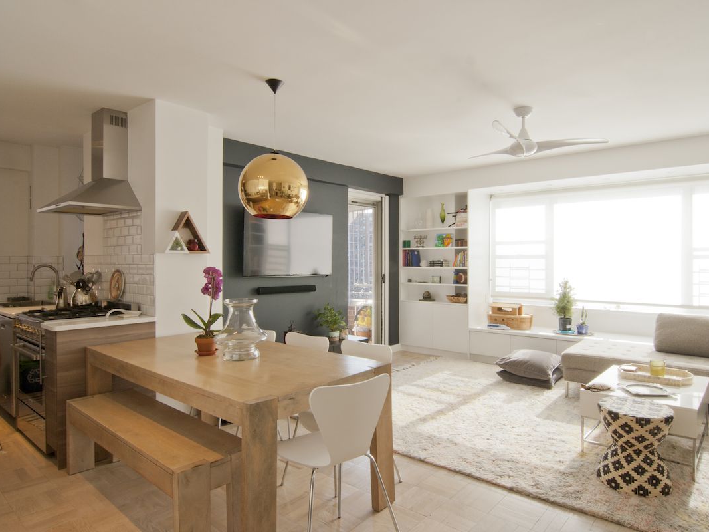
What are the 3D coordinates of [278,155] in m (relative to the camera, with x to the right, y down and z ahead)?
(-0.39, -0.56, 2.35)

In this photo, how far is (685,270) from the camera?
507cm

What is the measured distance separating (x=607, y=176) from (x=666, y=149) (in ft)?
2.07

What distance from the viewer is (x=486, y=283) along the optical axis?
21.2 ft

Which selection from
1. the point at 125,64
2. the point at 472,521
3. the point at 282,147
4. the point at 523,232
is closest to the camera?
the point at 472,521

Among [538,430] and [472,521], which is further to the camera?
[538,430]

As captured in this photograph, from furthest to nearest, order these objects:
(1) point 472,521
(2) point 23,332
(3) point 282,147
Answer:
1. (3) point 282,147
2. (2) point 23,332
3. (1) point 472,521

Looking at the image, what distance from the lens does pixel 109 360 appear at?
276cm

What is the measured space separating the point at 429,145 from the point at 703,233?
10.6 ft

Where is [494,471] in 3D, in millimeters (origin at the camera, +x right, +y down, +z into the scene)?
(875, 1287, 2827)

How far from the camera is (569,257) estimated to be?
5908 millimetres

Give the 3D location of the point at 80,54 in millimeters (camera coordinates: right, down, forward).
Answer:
(-1557, -1206, 2660)

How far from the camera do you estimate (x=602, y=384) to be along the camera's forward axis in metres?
3.23

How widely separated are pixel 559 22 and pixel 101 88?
2.91 m

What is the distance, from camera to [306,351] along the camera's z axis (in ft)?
9.42

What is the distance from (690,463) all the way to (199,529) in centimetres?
295

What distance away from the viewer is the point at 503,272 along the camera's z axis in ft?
21.2

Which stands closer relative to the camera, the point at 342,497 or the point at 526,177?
the point at 342,497

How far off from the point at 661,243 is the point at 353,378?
187 inches

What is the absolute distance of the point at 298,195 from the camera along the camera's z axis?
7.66ft

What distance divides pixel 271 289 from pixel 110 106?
2.23 m

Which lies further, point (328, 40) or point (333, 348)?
point (333, 348)

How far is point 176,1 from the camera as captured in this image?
211 centimetres
